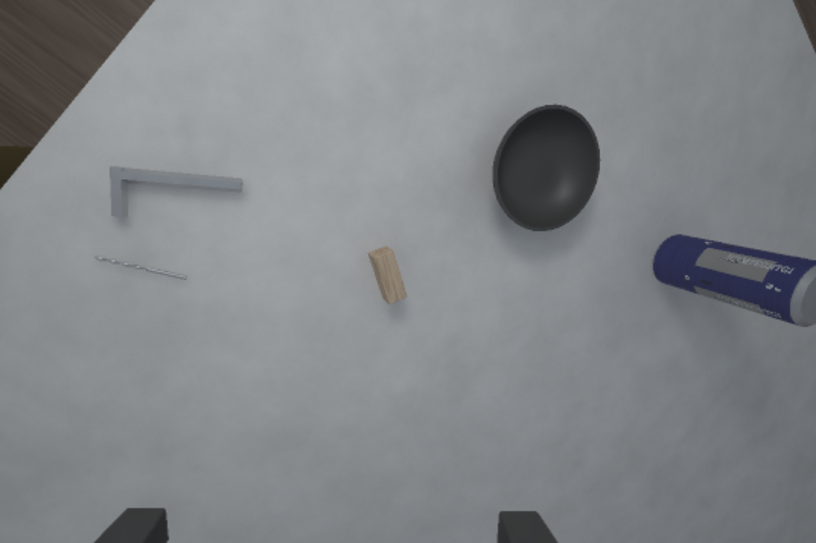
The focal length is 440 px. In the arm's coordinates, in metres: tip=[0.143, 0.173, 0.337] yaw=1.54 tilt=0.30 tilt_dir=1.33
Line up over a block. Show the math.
Block: at (387, 274)
Where the gripper would land: (269, 264)
Error right in the image ~ 0.089 m
Error up in the image ~ -0.008 m
Image right, in the arm's axes = (cos(yaw), sin(yaw)) = (cos(1.54), sin(1.54)) = (0.031, 1.000)
Image up, in the arm's axes = (-sin(yaw), cos(yaw)) = (-1.000, 0.031)
Move = error right * image right + error up * image up = 0.089 * (0.031, 1.000) + (-0.008) * (-1.000, 0.031) = (0.011, 0.089) m
Goal = tip + move = (0.143, 0.173) + (0.011, 0.089) = (0.154, 0.262) m
Length of the move = sqrt(0.011**2 + 0.089**2) = 0.090 m
Lined up already (within 0.02 m)? 0.090 >= 0.02, so no
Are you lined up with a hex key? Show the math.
Hex key: at (162, 178)
Where the gripper would land: (269, 264)
Error right in the image ~ -0.068 m
Error up in the image ~ 0.067 m
Image right, in the arm's axes = (cos(yaw), sin(yaw)) = (cos(1.54), sin(1.54)) = (0.031, 1.000)
Image up, in the arm's axes = (-sin(yaw), cos(yaw)) = (-1.000, 0.031)
Move = error right * image right + error up * image up = -0.068 * (0.031, 1.000) + 0.067 * (-1.000, 0.031) = (-0.069, -0.066) m
Goal = tip + move = (0.143, 0.173) + (-0.069, -0.066) = (0.074, 0.107) m
Length of the move = sqrt((-0.069)**2 + (-0.066)**2) = 0.095 m
Lined up (within 0.02 m)? 0.095 >= 0.02, so no
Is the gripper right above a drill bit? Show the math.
Drill bit: at (148, 269)
Where the gripper would land: (269, 264)
Error right in the image ~ -0.085 m
Error up in the image ~ 0.002 m
Image right, in the arm's axes = (cos(yaw), sin(yaw)) = (cos(1.54), sin(1.54)) = (0.031, 1.000)
Image up, in the arm's axes = (-sin(yaw), cos(yaw)) = (-1.000, 0.031)
Move = error right * image right + error up * image up = -0.085 * (0.031, 1.000) + 0.002 * (-1.000, 0.031) = (-0.005, -0.085) m
Goal = tip + move = (0.143, 0.173) + (-0.005, -0.085) = (0.138, 0.088) m
Length of the move = sqrt((-0.005)**2 + (-0.085)**2) = 0.085 m
Lined up (within 0.02 m)? 0.085 >= 0.02, so no
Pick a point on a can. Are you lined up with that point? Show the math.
Can: at (751, 279)
Where the gripper would land: (269, 264)
Error right in the image ~ 0.383 m
Error up in the image ~ -0.012 m
Image right, in the arm's axes = (cos(yaw), sin(yaw)) = (cos(1.54), sin(1.54)) = (0.031, 1.000)
Image up, in the arm's axes = (-sin(yaw), cos(yaw)) = (-1.000, 0.031)
Move = error right * image right + error up * image up = 0.383 * (0.031, 1.000) + (-0.012) * (-1.000, 0.031) = (0.024, 0.383) m
Goal = tip + move = (0.143, 0.173) + (0.024, 0.383) = (0.167, 0.556) m
Length of the move = sqrt(0.024**2 + 0.383**2) = 0.384 m
Lined up (within 0.02 m)? 0.384 >= 0.02, so no
